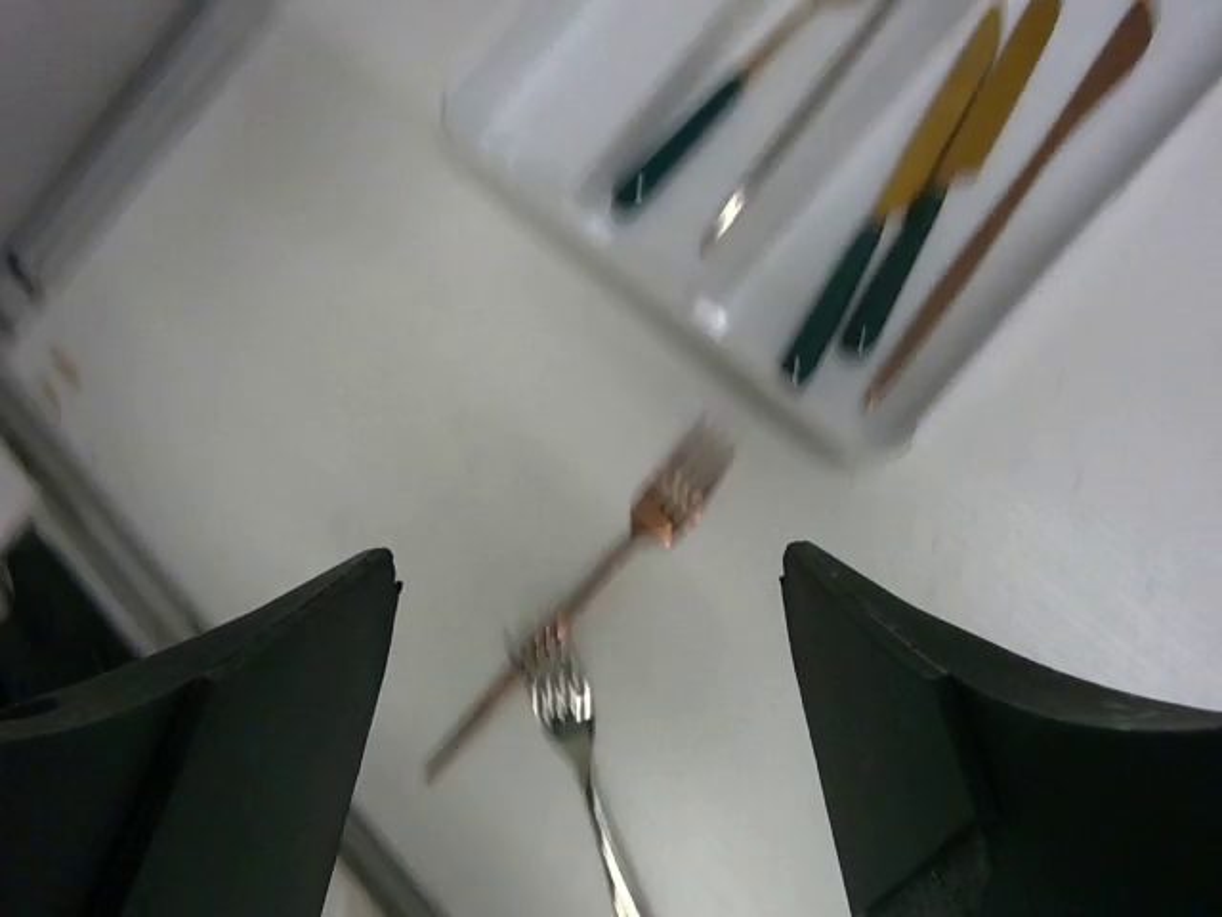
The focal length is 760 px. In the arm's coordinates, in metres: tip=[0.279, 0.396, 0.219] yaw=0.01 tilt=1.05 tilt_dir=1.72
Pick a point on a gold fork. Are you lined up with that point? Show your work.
Gold fork: pixel (673, 501)
Going straight down, the gripper lands at: (707, 574)
Error right in the image ≈ -0.014 m
Error up in the image ≈ 0.033 m
Image right, in the arm's axes = (cos(yaw), sin(yaw)) = (cos(0.01), sin(0.01)) = (1.000, 0.010)
Image up, in the arm's axes = (-sin(yaw), cos(yaw)) = (-0.010, 1.000)
Move = error right × image right + error up × image up = -0.014 × (1.000, 0.010) + 0.033 × (-0.010, 1.000) = (-0.014, 0.033) m
New position = tip + move = (0.279, 0.396) + (-0.014, 0.033) = (0.265, 0.429) m
Distance to move = √((-0.014)² + 0.033²) = 0.036 m
Lined up (within 0.02 m)? 0.036 ≥ 0.02, so no
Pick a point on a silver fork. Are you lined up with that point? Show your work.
Silver fork: pixel (562, 698)
Going straight down, the gripper lands at: (707, 574)
Error right in the image ≈ -0.068 m
Error up in the image ≈ -0.055 m
Image right, in the arm's axes = (cos(yaw), sin(yaw)) = (cos(0.01), sin(0.01)) = (1.000, 0.010)
Image up, in the arm's axes = (-sin(yaw), cos(yaw)) = (-0.010, 1.000)
Move = error right × image right + error up × image up = -0.068 × (1.000, 0.010) + (-0.055) × (-0.010, 1.000) = (-0.067, -0.056) m
New position = tip + move = (0.279, 0.396) + (-0.067, -0.056) = (0.212, 0.340) m
Distance to move = √((-0.067)² + (-0.056)²) = 0.087 m
Lined up (within 0.02 m)? 0.087 ≥ 0.02, so no
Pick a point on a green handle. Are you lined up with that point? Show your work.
Green handle: pixel (634, 190)
Going straight down, the gripper lands at: (707, 574)
Error right in the image ≈ -0.026 m
Error up in the image ≈ 0.178 m
Image right, in the arm's axes = (cos(yaw), sin(yaw)) = (cos(0.01), sin(0.01)) = (1.000, 0.010)
Image up, in the arm's axes = (-sin(yaw), cos(yaw)) = (-0.010, 1.000)
Move = error right × image right + error up × image up = -0.026 × (1.000, 0.010) + 0.178 × (-0.010, 1.000) = (-0.028, 0.178) m
New position = tip + move = (0.279, 0.396) + (-0.028, 0.178) = (0.251, 0.574) m
Distance to move = √((-0.028)² + 0.178²) = 0.180 m
Lined up (within 0.02 m)? 0.180 ≥ 0.02, so no
